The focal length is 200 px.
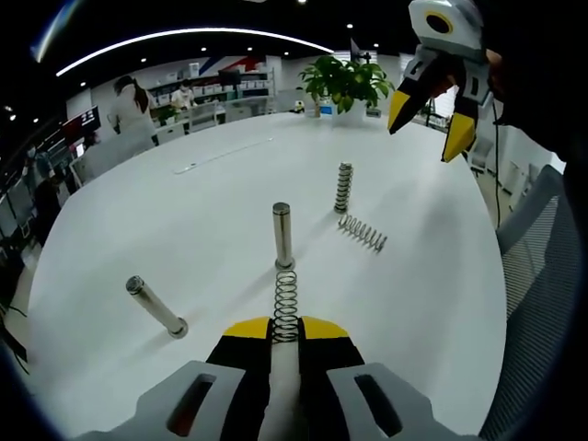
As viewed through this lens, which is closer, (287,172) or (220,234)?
(220,234)

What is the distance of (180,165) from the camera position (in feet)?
1.336

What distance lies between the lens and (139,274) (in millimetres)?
146

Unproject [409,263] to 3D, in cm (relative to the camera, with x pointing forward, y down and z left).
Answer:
(15.6, 3.9, -10.7)

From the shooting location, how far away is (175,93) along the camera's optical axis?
311.3 cm

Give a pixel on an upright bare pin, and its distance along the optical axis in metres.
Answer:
(283,237), 0.136 metres

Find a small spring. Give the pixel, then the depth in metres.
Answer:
(285, 304), 0.131 metres

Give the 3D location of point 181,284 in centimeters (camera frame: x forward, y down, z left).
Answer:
(14.2, 5.5, 9.7)

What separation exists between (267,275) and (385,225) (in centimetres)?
14.0

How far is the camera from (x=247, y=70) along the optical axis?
14.606ft

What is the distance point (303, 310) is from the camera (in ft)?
0.416

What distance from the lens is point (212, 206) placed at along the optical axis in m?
0.241

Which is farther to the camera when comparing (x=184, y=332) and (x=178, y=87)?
(x=178, y=87)

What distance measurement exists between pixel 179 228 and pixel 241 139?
0.442m

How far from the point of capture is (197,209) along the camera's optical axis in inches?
9.36

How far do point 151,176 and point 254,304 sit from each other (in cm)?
43.7

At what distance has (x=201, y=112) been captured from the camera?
2.335 m
